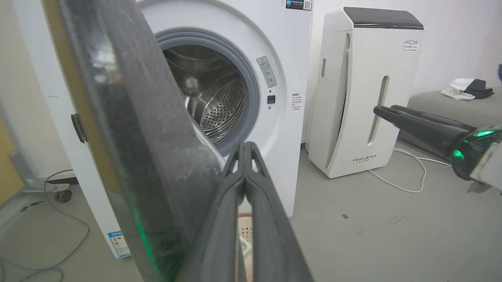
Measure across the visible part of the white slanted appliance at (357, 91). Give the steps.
Actual size ≈ 42.5 cm
Edges: (315, 84), (407, 101)
Size in pixels = √((407 − 315)² + (101 − 84)²) = 94 px
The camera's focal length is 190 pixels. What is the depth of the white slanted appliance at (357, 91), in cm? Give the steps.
Distance = focal length × actual size ÷ size in pixels = 190 × 42.5 ÷ 94 = 85.9 cm
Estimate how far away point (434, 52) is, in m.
1.15
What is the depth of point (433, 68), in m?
1.20
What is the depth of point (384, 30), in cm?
68.9
